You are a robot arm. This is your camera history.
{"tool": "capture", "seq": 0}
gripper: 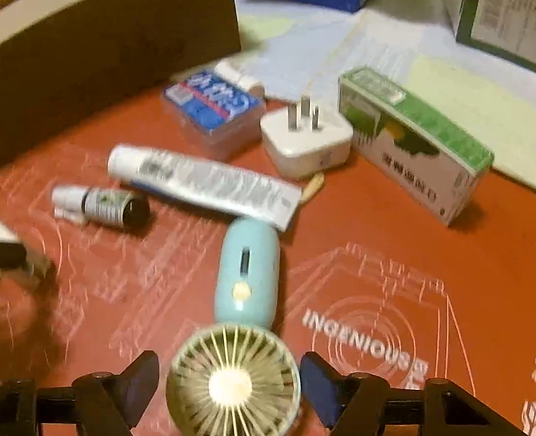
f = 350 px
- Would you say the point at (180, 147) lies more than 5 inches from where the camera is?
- Yes.
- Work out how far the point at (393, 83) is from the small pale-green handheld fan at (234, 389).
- 8.6 inches.
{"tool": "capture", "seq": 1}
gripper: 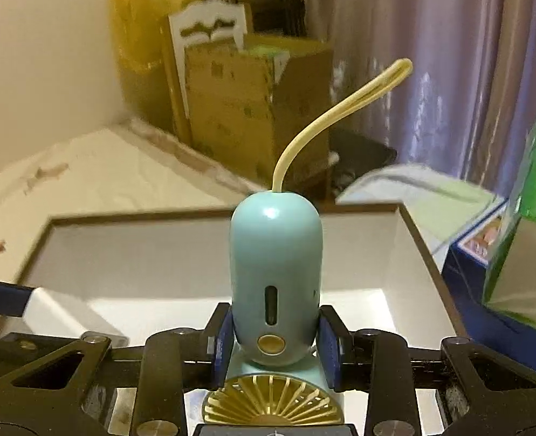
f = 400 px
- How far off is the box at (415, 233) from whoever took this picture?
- 12.9 inches.
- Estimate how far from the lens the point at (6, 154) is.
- 50.4 inches.
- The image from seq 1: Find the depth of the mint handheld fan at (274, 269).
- 4.3 inches.
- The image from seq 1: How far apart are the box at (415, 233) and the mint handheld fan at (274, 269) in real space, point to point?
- 9.9 inches.
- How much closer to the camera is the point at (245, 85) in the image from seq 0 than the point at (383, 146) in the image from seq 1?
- 53.6 inches.
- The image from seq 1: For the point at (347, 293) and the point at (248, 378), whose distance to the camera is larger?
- The point at (347, 293).
